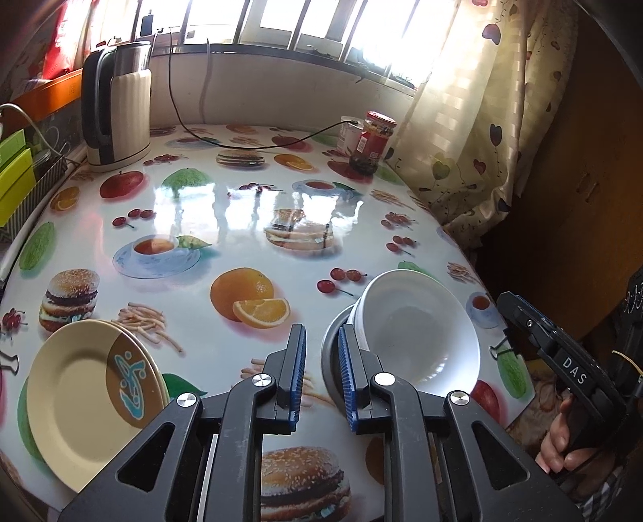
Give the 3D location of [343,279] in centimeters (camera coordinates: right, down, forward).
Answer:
(2.7, 1.2, 28.9)

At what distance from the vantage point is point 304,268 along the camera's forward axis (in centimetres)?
28.3

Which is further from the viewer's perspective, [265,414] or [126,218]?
[126,218]

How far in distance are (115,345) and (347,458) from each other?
20.9 centimetres

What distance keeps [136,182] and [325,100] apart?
515 mm

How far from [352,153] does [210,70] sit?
1.376 feet

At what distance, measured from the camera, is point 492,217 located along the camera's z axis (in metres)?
0.571

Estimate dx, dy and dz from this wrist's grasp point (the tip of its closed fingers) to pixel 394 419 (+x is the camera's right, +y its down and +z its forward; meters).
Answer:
(0.022, 0.008, -0.071)

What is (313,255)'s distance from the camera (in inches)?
11.87

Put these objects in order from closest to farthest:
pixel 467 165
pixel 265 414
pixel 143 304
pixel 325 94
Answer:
pixel 265 414 < pixel 143 304 < pixel 325 94 < pixel 467 165

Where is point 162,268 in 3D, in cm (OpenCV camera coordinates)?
(-16.9, -0.1, 22.7)

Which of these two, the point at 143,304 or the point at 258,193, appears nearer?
the point at 143,304

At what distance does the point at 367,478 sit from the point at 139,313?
25.4cm

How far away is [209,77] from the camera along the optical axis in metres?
0.422

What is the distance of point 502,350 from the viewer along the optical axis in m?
0.281

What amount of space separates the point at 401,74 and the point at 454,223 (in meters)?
0.492

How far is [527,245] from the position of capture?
28.62 inches

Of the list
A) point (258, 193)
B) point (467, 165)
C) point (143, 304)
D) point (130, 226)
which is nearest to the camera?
point (143, 304)

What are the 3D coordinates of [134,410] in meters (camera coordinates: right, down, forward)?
(-0.132, 0.101, 0.115)

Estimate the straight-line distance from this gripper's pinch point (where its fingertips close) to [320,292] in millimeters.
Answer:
137

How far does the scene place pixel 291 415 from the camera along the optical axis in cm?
6.8

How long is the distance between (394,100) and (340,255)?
0.596 metres

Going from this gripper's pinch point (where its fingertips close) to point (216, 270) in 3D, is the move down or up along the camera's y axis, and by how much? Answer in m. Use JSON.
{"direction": "up", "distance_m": 0.033}

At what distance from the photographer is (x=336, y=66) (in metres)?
0.483

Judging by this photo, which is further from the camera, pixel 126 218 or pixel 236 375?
pixel 126 218

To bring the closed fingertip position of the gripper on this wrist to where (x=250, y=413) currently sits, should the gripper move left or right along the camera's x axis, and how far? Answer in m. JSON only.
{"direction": "left", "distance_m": 0.020}

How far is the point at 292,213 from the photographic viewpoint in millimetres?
345
